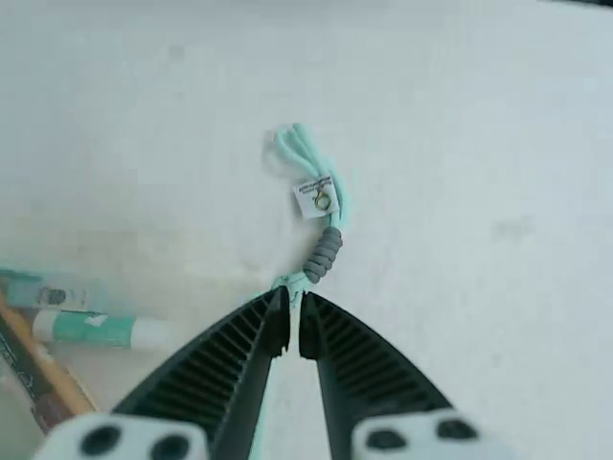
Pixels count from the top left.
How far is the spot at [292, 120] from where the picture was taken? Answer in meters. Reply in plain English.
Its depth is about 0.335 m.

Tell me the distance from the viewpoint to the spot at [457, 192]. Answer in meters. Reply in plain English.
Maybe 0.328 m.

Please tell me the depth of the spot at [42, 308] as seen from the camera. Answer in meters. Reply in plain English.
That's 0.285 m.

